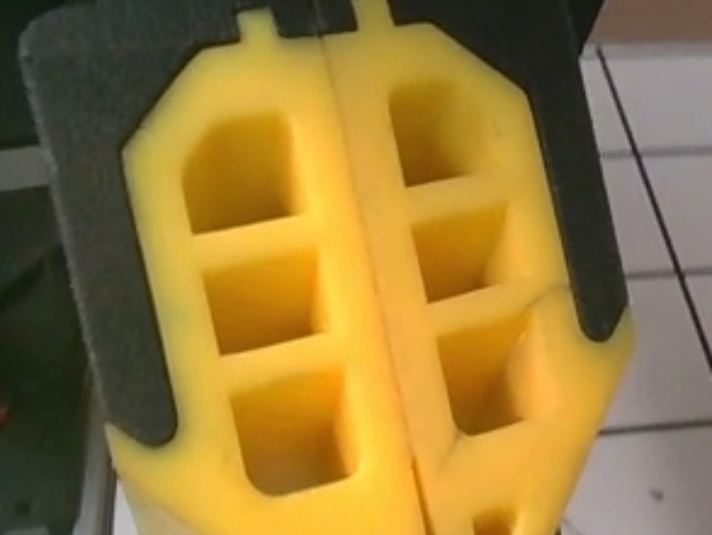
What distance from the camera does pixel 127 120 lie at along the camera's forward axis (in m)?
0.09

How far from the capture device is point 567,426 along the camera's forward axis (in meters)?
0.09

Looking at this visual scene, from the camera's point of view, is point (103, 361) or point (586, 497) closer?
point (103, 361)

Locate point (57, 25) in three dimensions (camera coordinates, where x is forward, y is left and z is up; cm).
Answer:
(9.1, 2.6, 2.1)

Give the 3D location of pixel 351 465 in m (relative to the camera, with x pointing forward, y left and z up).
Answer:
(0.091, 0.000, -0.019)

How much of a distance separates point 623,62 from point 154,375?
2.044 feet

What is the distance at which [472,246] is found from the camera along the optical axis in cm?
9.8

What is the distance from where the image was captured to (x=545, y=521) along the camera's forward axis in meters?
0.09

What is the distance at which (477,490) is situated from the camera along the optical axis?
0.09 m

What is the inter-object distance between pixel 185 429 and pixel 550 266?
0.125 ft

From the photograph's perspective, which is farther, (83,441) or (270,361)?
(83,441)

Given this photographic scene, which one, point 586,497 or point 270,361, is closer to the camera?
point 270,361

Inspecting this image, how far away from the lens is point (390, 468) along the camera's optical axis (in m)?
0.09

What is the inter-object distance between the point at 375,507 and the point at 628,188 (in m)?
0.52

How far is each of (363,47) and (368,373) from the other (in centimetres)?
3.1

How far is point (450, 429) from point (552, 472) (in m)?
0.01

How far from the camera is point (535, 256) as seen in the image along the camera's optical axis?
0.309 feet

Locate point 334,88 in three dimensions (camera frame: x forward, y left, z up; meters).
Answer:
(0.094, 0.002, 0.016)

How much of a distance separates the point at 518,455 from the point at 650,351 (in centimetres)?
42.3

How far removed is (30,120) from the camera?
12.4 cm

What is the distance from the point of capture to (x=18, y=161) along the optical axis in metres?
0.13
